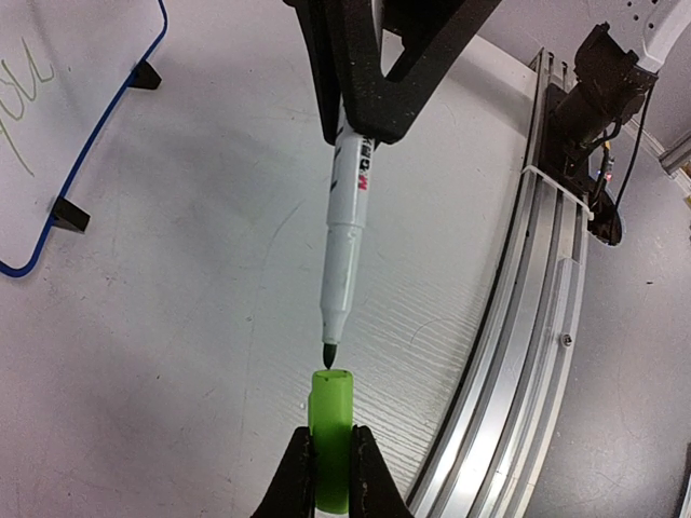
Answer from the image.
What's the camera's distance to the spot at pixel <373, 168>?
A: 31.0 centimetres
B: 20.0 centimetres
A
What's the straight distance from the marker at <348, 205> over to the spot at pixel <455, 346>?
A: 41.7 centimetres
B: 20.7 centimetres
B
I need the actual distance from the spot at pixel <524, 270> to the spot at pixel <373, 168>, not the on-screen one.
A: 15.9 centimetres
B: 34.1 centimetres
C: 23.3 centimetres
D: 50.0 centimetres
A
